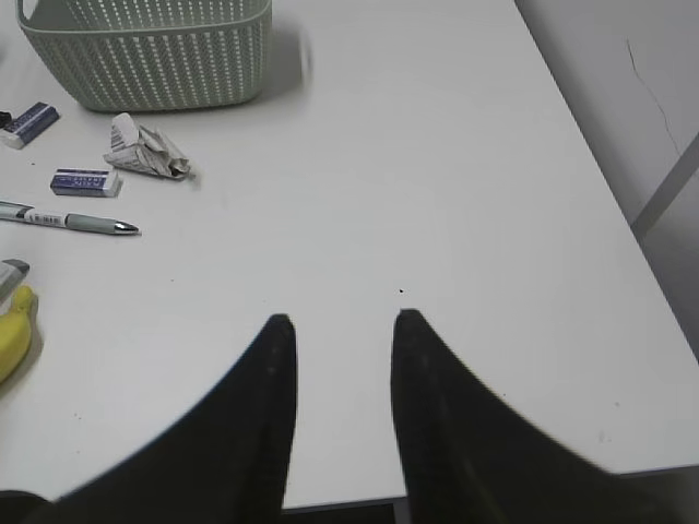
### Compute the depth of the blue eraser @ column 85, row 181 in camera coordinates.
The depth of the blue eraser @ column 85, row 181 is 43.3cm.

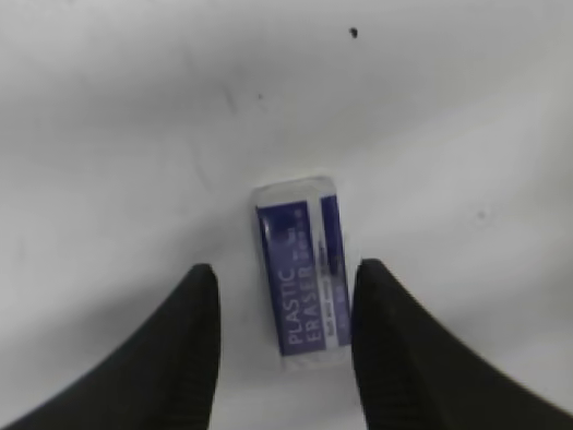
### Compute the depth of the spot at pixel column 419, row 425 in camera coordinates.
The depth of the spot at pixel column 419, row 425 is 7.4cm.

